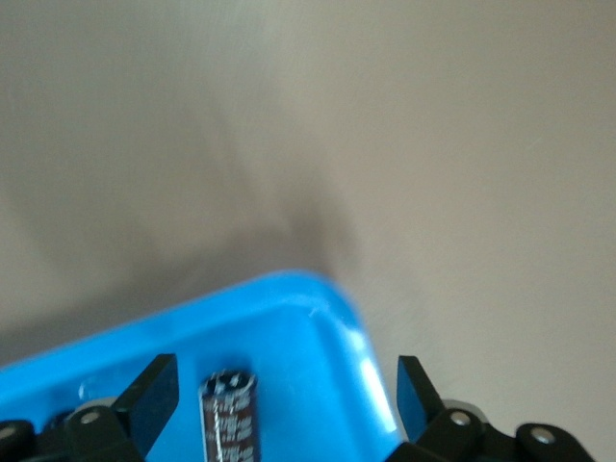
Q: What distance is the dark electrolytic capacitor seen at [228, 416] from the camera at, in inches? Digits only.
A: 7.2
Q: what's the real distance the tray floor seen at [298, 336] to the dark electrolytic capacitor seen at [228, 416]
Give it in inches. Digits only.
A: 2.1
Q: Who is nearer to the camera, the surface at [169, 329] or the tray floor seen at [298, 336]?
A: surface at [169, 329]
